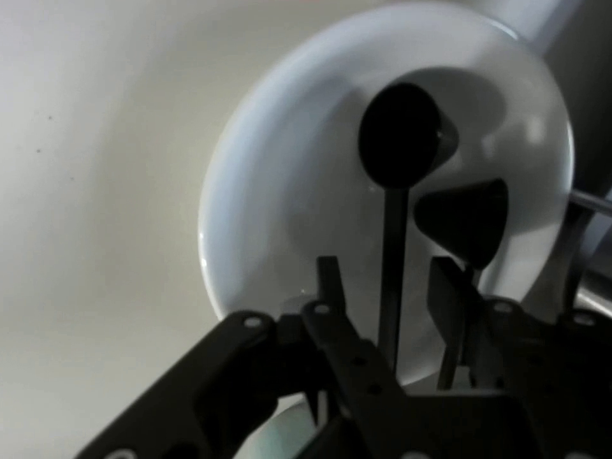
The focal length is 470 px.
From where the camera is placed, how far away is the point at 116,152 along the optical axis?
153 millimetres

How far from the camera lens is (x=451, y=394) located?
0.317 ft

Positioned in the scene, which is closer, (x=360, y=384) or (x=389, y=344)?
(x=360, y=384)

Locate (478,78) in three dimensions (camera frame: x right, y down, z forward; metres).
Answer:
(0.060, -0.053, 0.164)

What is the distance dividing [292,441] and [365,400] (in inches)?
5.62

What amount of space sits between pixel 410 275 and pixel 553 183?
0.067 m

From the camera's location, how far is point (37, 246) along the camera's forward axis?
6.14 inches

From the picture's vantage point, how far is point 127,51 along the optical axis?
14.3 cm

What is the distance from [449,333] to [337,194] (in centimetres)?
6.6

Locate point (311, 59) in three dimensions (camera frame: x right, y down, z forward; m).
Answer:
(0.001, -0.048, 0.132)

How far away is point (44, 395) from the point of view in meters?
0.178

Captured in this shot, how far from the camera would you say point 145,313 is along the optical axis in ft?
0.585

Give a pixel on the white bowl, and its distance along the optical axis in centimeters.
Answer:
[254,216], 15.9 centimeters

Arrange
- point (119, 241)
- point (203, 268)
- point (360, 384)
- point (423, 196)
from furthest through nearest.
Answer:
point (423, 196) > point (119, 241) > point (203, 268) > point (360, 384)

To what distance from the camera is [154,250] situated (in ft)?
0.558

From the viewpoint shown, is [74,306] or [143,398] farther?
[74,306]

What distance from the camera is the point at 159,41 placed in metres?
0.145

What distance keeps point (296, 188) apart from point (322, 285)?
0.045 metres
